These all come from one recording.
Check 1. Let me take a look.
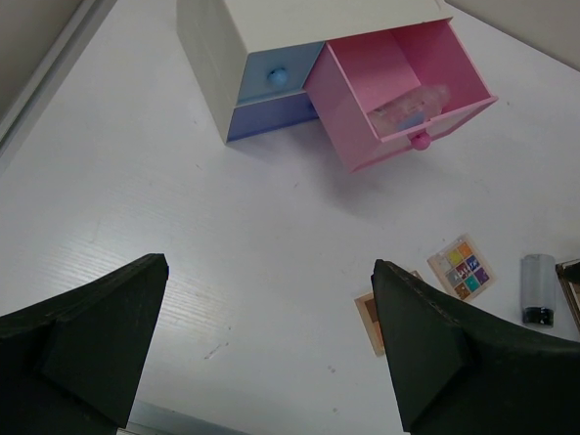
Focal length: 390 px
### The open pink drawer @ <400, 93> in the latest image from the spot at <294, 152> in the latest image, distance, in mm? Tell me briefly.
About 138 millimeters apart.

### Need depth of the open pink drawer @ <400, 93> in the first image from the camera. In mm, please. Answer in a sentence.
The camera is 433 millimeters from the open pink drawer @ <400, 93> in the first image.

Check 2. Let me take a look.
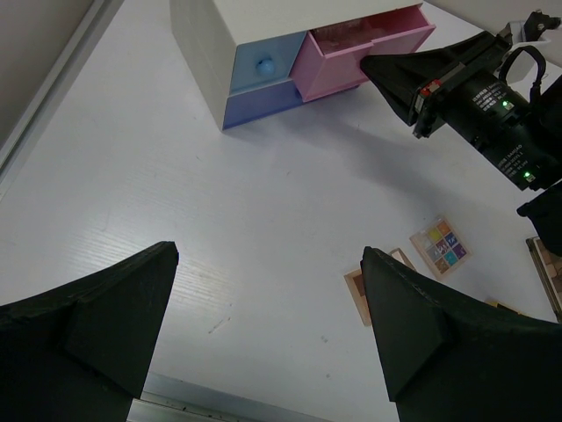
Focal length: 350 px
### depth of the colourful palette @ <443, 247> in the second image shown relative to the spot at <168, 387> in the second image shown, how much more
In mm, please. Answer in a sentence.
The gap is 125 millimeters.

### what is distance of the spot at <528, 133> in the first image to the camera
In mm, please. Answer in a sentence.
It's roughly 605 millimeters from the lens.

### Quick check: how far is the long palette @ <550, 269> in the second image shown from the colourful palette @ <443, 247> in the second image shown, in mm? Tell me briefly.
Around 181 millimeters, point to point.

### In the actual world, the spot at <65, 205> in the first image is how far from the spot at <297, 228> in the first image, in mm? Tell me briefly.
Best guess: 247 millimeters.

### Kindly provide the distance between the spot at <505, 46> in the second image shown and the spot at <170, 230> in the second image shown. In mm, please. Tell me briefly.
Estimated: 385 millimeters.

